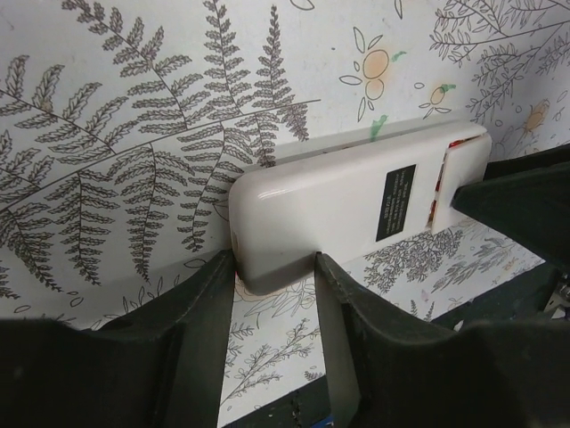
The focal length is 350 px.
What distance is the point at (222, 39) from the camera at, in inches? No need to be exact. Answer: 4 in
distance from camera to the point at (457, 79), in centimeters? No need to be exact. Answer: 16 cm
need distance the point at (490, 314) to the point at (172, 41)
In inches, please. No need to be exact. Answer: 14 in
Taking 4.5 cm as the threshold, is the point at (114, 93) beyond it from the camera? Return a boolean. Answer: True
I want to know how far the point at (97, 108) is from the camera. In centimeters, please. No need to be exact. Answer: 10 cm
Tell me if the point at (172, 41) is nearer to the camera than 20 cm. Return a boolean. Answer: True
